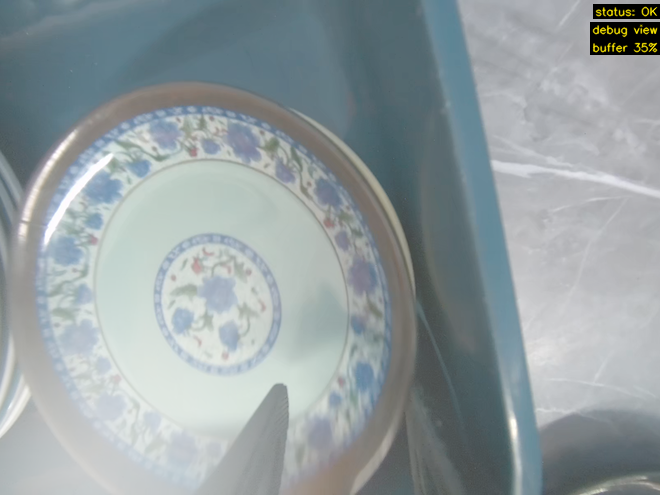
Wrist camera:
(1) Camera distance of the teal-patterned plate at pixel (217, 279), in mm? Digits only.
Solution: 113
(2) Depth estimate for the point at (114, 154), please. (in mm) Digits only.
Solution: 107
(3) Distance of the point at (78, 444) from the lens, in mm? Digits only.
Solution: 109
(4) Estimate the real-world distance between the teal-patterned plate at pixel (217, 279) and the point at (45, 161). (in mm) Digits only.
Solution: 70
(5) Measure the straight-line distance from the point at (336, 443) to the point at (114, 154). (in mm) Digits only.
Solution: 126
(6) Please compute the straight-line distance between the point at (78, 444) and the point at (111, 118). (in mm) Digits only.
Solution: 111
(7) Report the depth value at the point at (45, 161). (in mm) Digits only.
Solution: 104
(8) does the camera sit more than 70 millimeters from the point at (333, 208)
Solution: yes
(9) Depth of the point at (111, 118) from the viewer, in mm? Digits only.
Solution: 102
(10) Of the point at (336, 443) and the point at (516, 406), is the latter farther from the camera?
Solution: no
